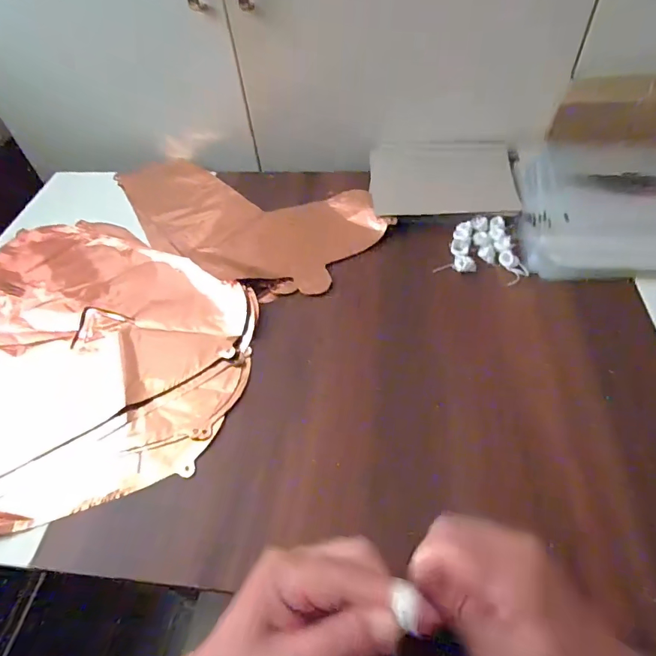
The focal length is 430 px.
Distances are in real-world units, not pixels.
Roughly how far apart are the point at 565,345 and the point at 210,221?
473mm

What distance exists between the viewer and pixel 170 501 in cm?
36.8

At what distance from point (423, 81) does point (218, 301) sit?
42.3cm

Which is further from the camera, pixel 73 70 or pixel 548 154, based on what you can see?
pixel 73 70

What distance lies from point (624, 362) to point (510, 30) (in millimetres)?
441

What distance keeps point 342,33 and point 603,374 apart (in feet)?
1.734

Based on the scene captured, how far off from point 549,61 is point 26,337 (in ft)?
2.337

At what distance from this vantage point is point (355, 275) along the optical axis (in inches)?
20.23

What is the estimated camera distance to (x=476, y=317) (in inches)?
18.73

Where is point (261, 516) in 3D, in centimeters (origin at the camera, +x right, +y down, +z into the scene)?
(-5.5, 15.6, 35.8)

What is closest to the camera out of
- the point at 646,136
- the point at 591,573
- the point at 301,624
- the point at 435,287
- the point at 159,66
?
the point at 301,624

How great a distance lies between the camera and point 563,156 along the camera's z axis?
1.936 feet

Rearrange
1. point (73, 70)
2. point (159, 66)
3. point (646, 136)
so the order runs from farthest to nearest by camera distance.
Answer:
point (159, 66) > point (73, 70) > point (646, 136)

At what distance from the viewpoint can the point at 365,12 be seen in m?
0.564

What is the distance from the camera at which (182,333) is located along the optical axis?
18.59 inches

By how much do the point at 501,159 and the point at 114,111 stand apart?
0.902 m

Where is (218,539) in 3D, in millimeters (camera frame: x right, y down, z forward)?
(-88, 171, 350)

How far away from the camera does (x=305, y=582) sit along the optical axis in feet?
0.683

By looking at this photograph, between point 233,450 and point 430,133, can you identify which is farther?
point 430,133

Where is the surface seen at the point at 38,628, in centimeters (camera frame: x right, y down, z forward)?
(-21.4, 22.2, 32.0)

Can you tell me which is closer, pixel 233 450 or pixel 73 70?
pixel 233 450

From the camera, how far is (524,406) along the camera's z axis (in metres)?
0.405

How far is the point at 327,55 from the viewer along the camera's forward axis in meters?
0.596
